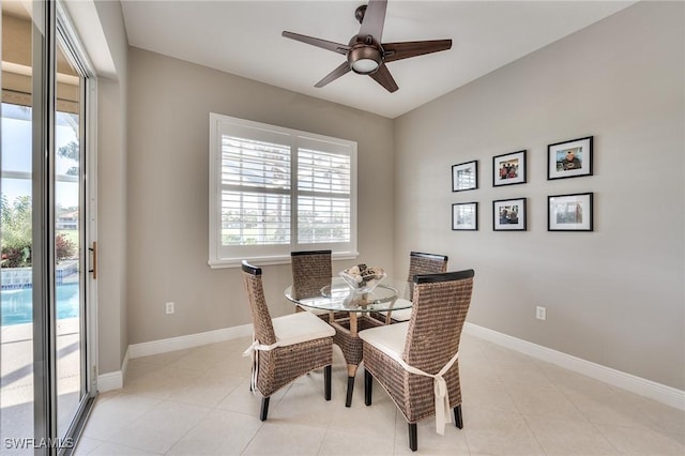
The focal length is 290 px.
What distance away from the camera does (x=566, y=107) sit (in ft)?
8.33

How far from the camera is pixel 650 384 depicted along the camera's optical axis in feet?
6.84

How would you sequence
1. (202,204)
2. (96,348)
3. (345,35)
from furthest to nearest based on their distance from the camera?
1. (202,204)
2. (345,35)
3. (96,348)

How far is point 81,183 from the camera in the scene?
192 cm

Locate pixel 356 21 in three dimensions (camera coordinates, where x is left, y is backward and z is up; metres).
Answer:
(-0.12, -2.32, 1.65)

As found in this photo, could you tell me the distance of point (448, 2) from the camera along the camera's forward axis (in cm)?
214

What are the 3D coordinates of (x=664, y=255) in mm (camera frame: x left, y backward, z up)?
(-2272, -2043, -193)

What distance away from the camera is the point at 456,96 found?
137 inches

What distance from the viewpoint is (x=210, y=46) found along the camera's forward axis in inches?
106

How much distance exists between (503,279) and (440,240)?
878 millimetres

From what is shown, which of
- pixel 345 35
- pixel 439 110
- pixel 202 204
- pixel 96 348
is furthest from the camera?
pixel 439 110

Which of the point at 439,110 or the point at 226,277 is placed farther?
the point at 439,110

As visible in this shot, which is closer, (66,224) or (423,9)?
(66,224)

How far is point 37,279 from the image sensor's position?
1.21 meters

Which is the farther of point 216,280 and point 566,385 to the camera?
point 216,280

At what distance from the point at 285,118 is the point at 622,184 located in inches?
128

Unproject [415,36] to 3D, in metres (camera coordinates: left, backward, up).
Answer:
(-0.64, -2.52, 1.66)

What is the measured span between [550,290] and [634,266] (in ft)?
2.05

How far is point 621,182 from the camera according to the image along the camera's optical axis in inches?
88.1

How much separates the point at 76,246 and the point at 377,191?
11.0 feet

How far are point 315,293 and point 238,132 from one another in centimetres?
199

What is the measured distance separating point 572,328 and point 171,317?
3672 millimetres

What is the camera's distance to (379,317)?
2.75 m
